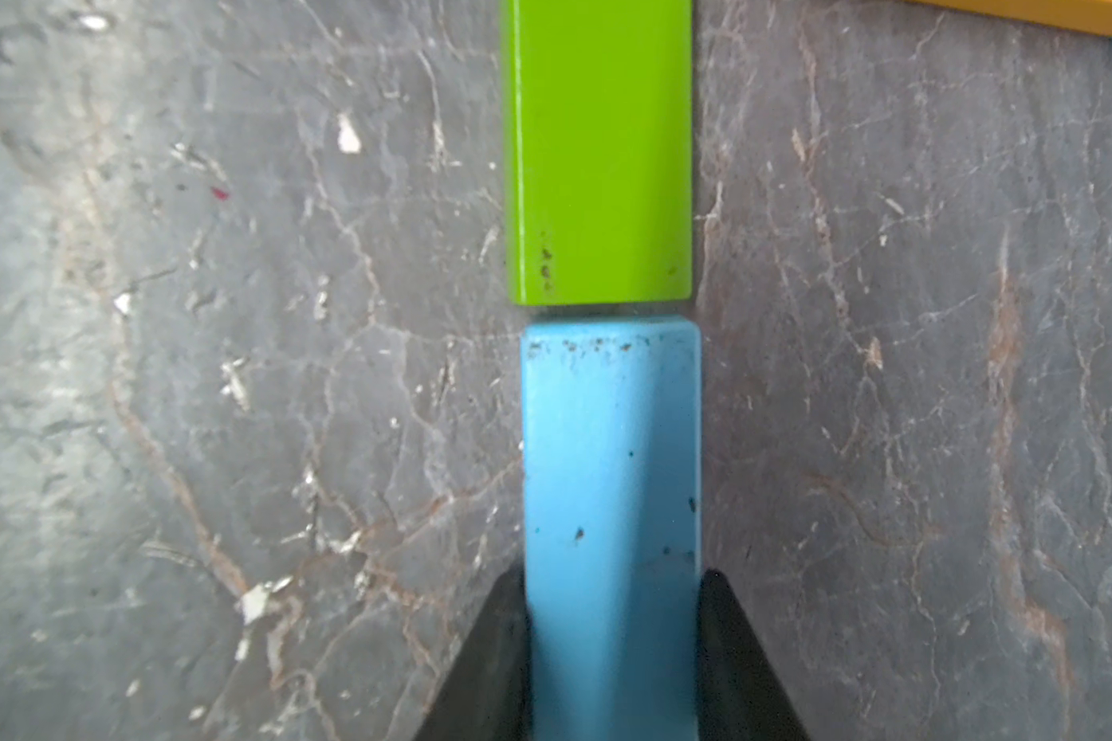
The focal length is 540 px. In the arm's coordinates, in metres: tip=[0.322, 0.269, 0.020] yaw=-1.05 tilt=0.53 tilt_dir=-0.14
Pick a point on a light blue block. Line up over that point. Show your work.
Light blue block: at (609, 444)
Going straight down, the gripper lands at: (618, 616)
Gap right in the picture ≈ -0.005 m
Gap up in the picture ≈ 0.032 m
Picture right, in the arm's axes = (cos(yaw), sin(yaw)) = (cos(-1.05), sin(-1.05)) = (0.498, -0.867)
Picture up, in the arm's axes = (-sin(yaw), cos(yaw)) = (0.867, 0.498)
Move = gap right * picture right + gap up * picture up = -0.005 * (0.498, -0.867) + 0.032 * (0.867, 0.498) = (0.025, 0.020) m
Target = tip + move = (0.322, 0.269) + (0.025, 0.020) = (0.347, 0.289) m
Distance to move = sqrt(0.025^2 + 0.020^2) = 0.032 m
Lined up before the move (within 0.02 m)? 0.032 >= 0.02, so no
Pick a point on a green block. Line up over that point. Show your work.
Green block: at (597, 89)
Going straight down, the gripper lands at: (618, 616)
Gap right in the picture ≈ -0.006 m
Gap up in the picture ≈ 0.084 m
Picture right, in the arm's axes = (cos(yaw), sin(yaw)) = (cos(-1.05), sin(-1.05)) = (0.498, -0.867)
Picture up, in the arm's axes = (-sin(yaw), cos(yaw)) = (0.867, 0.498)
Move = gap right * picture right + gap up * picture up = -0.006 * (0.498, -0.867) + 0.084 * (0.867, 0.498) = (0.070, 0.047) m
Target = tip + move = (0.322, 0.269) + (0.070, 0.047) = (0.392, 0.316) m
Distance to move = sqrt(0.070^2 + 0.047^2) = 0.084 m
Lined up before the move (within 0.02 m)? 0.084 >= 0.02, so no
